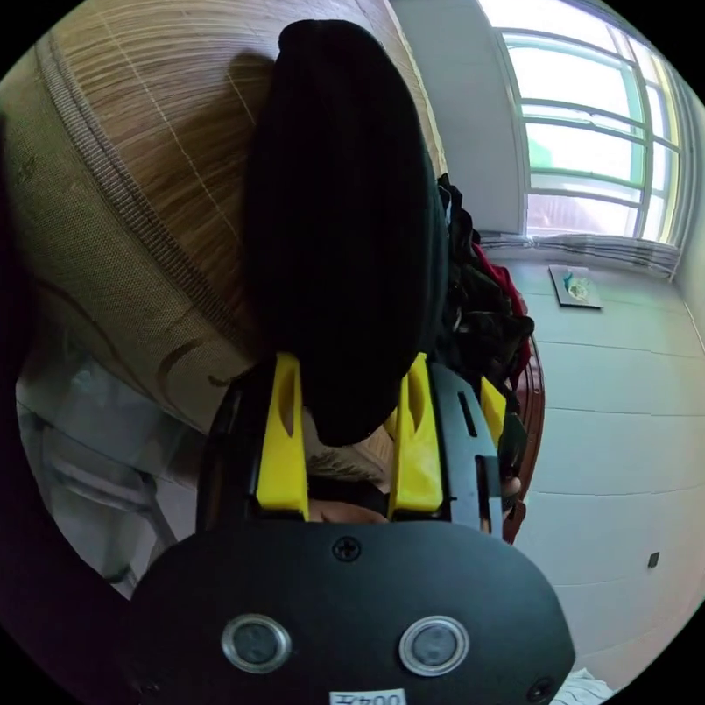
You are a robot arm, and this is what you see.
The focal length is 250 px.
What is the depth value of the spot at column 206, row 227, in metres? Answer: 0.103 m.
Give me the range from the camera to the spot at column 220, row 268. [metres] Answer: 0.115 m.
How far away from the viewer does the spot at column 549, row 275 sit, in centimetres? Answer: 202.1 cm.
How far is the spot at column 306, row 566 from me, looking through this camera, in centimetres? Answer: 4.1 cm.
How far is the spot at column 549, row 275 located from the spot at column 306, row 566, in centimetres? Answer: 298.7 cm.
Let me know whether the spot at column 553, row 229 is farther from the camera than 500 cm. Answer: No.
